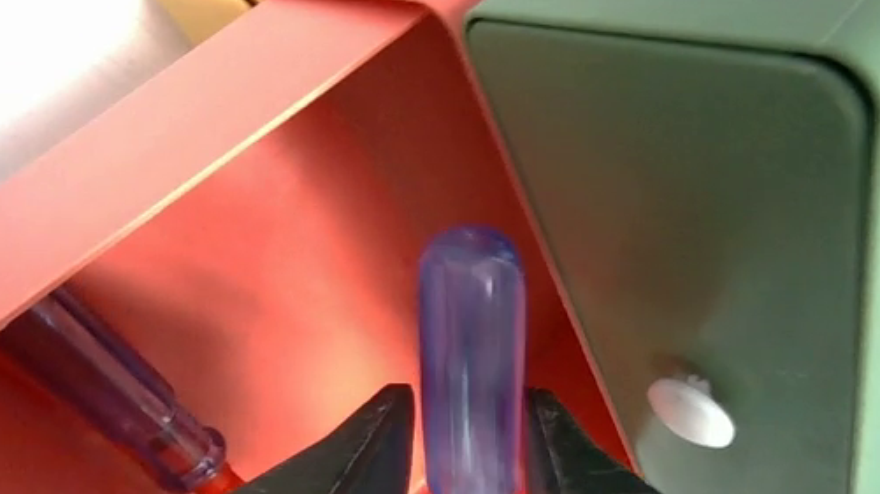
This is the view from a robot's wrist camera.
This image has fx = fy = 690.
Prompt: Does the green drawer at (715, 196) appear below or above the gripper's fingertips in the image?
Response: The green drawer at (715, 196) appears above the gripper's fingertips in the image.

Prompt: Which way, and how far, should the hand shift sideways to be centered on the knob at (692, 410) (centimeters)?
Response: Best guess: 5.0 cm to the right.

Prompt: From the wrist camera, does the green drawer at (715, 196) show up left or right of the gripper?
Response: I'm going with right.

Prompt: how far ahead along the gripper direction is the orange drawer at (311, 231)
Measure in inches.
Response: About 2.6 in.

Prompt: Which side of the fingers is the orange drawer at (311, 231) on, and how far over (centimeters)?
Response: Estimate: 4.7 cm to the left.

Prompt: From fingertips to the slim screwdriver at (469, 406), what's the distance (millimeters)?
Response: About 12 mm.

